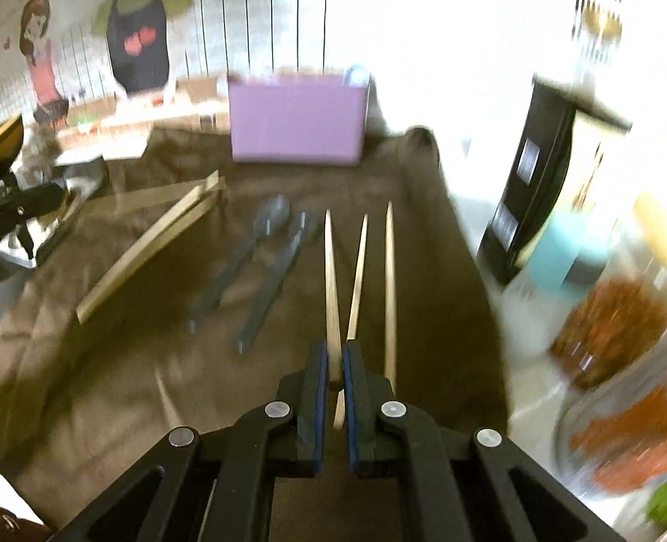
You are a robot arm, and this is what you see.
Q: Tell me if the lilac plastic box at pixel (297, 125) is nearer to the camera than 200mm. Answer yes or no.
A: no
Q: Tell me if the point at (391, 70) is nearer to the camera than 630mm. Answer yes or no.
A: yes
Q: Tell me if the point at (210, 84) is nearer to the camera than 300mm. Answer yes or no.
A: no
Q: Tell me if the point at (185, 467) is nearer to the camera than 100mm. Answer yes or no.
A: yes
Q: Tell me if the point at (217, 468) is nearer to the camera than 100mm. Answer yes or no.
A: yes
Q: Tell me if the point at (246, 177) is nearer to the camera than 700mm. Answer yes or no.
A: yes
